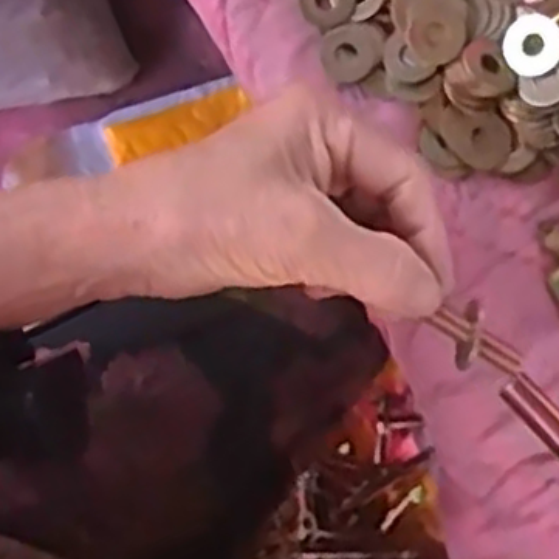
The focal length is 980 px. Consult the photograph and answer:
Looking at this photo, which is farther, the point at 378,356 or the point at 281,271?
the point at 378,356

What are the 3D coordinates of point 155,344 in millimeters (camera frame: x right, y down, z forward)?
(-55, 28, 442)

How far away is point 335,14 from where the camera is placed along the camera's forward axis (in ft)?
1.370

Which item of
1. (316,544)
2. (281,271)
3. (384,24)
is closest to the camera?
(281,271)

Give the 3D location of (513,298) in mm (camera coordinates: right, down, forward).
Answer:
(96, 7, 406)

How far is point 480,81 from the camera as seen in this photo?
40.6cm

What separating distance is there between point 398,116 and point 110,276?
15.4 cm

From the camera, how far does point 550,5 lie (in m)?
0.399

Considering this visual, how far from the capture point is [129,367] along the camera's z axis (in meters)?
0.444

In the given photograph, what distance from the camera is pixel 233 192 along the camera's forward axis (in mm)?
310

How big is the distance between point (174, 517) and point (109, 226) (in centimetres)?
19.9

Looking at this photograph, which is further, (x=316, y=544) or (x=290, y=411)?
(x=316, y=544)

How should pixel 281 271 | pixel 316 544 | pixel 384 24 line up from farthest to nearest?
pixel 316 544 → pixel 384 24 → pixel 281 271

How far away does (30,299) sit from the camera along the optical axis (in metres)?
0.338

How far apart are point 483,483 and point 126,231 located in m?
0.182

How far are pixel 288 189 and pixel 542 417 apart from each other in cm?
11.4

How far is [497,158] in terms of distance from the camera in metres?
0.410

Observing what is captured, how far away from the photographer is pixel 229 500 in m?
0.470

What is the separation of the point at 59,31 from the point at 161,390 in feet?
1.650

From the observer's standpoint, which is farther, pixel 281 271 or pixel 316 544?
pixel 316 544

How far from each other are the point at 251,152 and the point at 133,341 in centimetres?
15.5

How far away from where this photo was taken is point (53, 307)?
342 millimetres

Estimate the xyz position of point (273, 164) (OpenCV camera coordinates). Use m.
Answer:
(-0.002, -0.037, 0.313)
